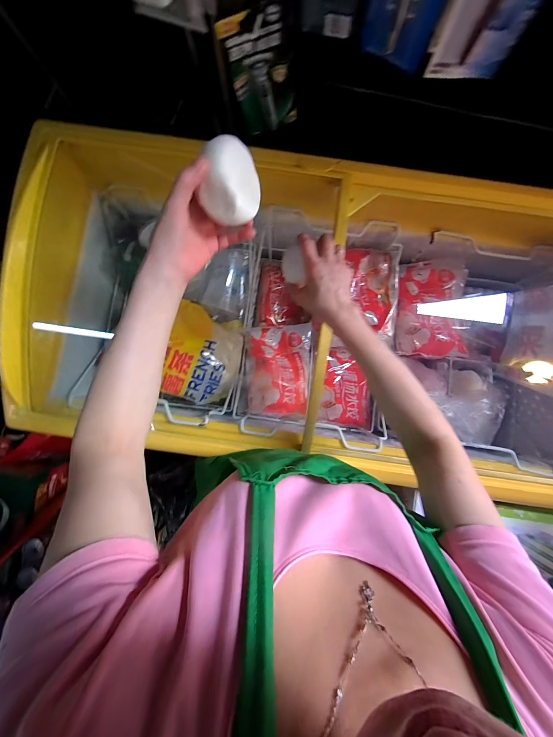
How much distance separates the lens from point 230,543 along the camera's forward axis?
208mm

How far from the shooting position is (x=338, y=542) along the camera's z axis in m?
0.228

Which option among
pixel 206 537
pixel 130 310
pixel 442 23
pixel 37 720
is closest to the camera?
pixel 37 720

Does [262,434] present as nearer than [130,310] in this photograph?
No

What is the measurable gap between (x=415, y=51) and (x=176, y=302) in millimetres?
501

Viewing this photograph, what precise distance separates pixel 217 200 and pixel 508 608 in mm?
430

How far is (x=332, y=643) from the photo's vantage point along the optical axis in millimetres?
168

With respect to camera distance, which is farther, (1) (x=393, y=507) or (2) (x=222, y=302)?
(2) (x=222, y=302)

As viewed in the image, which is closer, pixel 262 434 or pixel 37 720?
pixel 37 720

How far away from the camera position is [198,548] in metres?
0.204

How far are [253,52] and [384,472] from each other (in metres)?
0.742

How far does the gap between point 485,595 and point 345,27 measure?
0.697 meters

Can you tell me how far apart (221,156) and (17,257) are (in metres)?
0.463

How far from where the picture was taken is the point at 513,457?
0.567 metres

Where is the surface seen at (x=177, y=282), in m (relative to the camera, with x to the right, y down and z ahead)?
(-0.115, -0.100, 0.317)

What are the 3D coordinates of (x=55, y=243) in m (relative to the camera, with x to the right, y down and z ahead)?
(-0.441, -0.249, 0.545)

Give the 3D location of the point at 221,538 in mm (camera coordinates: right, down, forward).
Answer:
(-43, 133, 213)

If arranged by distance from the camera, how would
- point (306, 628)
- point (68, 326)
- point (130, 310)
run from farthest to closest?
point (68, 326) > point (130, 310) > point (306, 628)

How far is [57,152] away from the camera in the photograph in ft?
1.704

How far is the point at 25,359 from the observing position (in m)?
0.525

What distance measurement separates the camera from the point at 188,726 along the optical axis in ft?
0.418

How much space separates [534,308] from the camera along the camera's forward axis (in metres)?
1.069

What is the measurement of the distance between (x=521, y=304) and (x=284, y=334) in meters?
1.133
